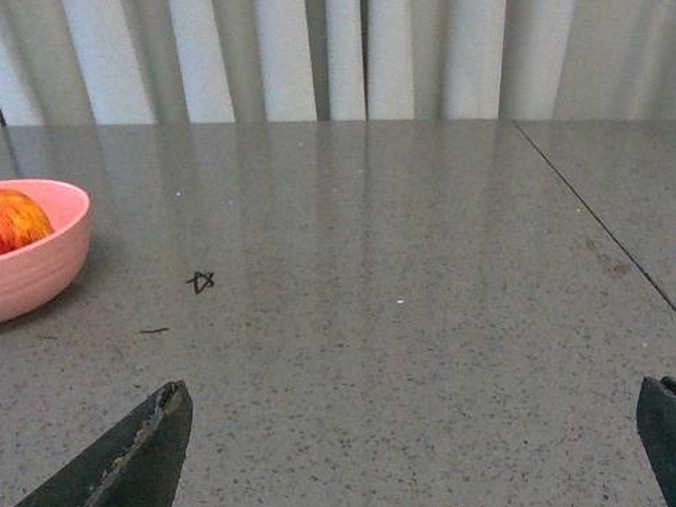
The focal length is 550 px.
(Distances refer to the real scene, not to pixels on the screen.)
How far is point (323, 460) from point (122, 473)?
18.2 cm

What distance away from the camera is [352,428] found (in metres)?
0.26

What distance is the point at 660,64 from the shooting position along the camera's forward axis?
71.9cm

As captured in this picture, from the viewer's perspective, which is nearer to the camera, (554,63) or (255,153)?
(255,153)

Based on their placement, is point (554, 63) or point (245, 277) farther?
point (554, 63)

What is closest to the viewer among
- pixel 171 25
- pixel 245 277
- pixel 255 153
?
pixel 245 277

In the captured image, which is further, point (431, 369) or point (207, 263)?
point (207, 263)

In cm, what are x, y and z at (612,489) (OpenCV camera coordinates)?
(11.6, 10.0, 22.5)

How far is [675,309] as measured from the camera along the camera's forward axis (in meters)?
0.34

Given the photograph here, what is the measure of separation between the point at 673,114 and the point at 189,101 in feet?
2.15

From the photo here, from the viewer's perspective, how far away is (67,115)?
76.2cm

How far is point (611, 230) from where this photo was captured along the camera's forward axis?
43.5cm

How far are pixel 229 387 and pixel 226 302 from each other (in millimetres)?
81

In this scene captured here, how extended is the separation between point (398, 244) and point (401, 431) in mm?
188

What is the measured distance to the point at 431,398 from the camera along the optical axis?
276 millimetres

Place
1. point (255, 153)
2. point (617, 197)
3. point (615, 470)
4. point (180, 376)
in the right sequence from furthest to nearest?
1. point (255, 153)
2. point (617, 197)
3. point (180, 376)
4. point (615, 470)

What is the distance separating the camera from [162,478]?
8.7 cm

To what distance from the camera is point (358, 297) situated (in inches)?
14.17

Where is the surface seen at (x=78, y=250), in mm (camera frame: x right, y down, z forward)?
(-161, -2, 344)

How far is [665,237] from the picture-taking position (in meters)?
0.42

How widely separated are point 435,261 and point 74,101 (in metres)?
0.59

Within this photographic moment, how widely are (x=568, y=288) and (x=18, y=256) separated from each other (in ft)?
1.09

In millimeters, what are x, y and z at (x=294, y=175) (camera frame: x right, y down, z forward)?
(-44, -79, 561)
